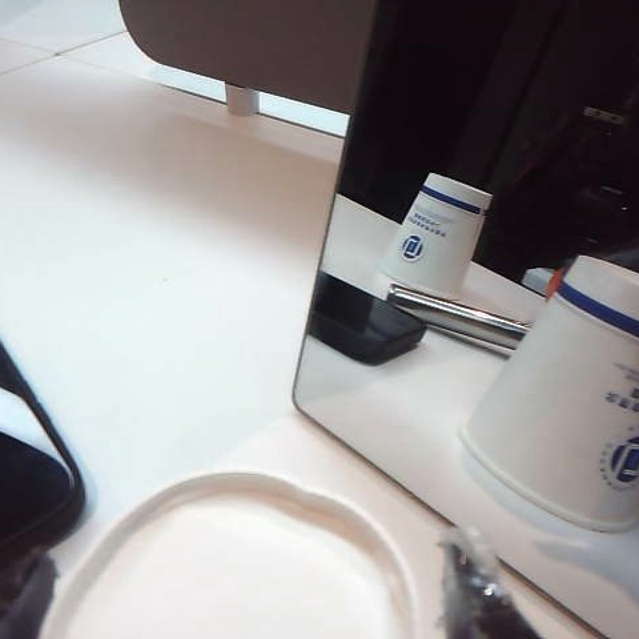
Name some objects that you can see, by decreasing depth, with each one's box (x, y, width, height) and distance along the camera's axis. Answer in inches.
gray partition panel: [120, 0, 257, 113]; 14.6 in
black smartphone: [309, 272, 117, 93]; 8.1 in

